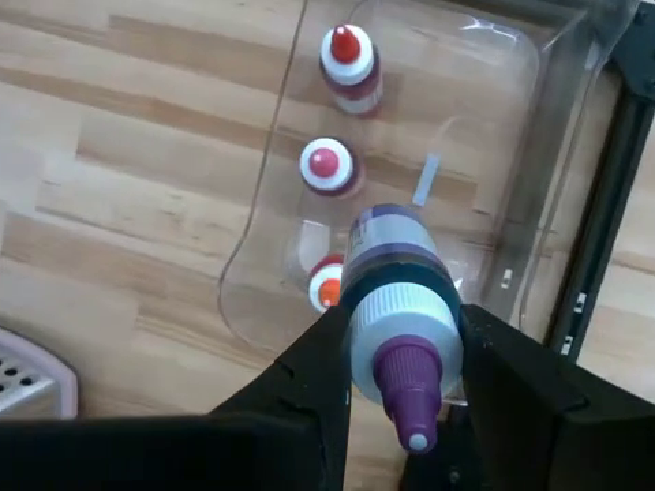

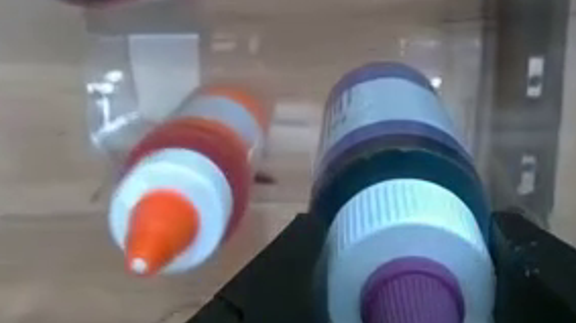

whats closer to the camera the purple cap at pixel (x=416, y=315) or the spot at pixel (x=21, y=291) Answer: The purple cap at pixel (x=416, y=315).
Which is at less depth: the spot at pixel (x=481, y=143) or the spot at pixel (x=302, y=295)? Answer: The spot at pixel (x=302, y=295).
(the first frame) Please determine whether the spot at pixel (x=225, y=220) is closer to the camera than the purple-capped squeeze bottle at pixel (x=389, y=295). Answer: No.
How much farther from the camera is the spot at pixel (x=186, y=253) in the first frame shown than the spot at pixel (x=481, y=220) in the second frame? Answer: 25.6 cm.
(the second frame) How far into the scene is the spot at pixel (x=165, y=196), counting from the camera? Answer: 15.5 cm.
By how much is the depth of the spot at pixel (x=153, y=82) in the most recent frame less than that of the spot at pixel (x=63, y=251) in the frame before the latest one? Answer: 12.0 cm.
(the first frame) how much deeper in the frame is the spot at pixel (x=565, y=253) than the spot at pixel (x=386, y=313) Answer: 22.4 cm.
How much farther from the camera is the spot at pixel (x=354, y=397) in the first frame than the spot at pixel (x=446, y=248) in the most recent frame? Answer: 26.3 cm.
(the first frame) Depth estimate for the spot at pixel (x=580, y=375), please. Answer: 6.5 cm.
